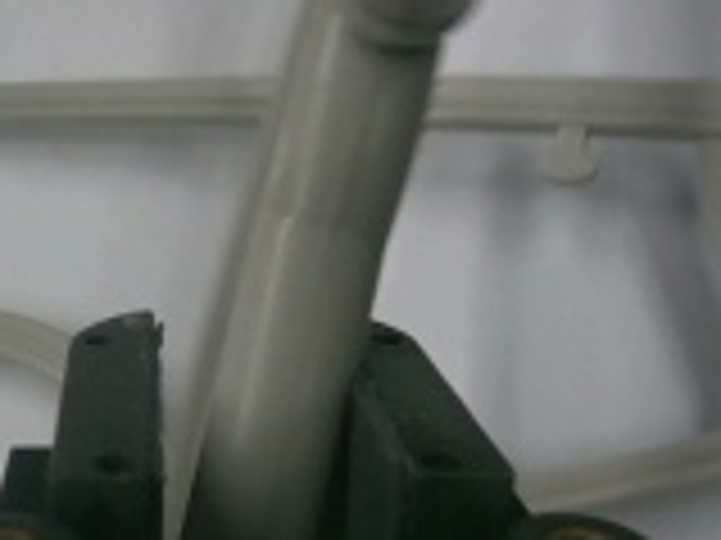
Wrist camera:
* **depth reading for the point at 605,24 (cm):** 22.2
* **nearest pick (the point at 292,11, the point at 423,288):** point at 423,288
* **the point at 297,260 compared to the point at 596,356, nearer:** point at 297,260
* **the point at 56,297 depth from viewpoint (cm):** 21.7
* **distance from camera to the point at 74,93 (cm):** 22.8
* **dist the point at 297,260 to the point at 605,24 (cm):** 14.9
